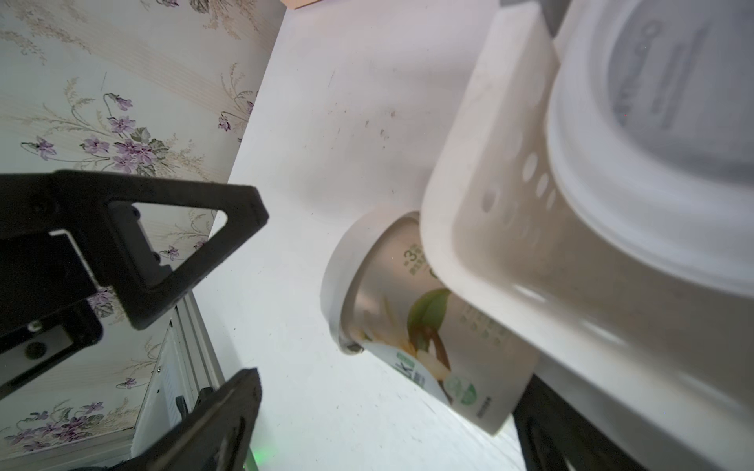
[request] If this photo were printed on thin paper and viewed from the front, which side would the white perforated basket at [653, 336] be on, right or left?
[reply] Right.
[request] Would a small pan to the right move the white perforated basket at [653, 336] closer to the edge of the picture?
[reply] No.
